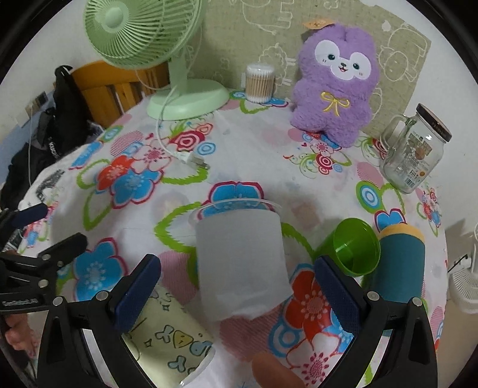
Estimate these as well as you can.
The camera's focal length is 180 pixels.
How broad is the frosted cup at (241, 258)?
About 5.7 centimeters
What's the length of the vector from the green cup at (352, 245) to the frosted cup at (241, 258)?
About 12.2 centimeters
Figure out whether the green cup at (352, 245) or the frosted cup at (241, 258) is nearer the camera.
The frosted cup
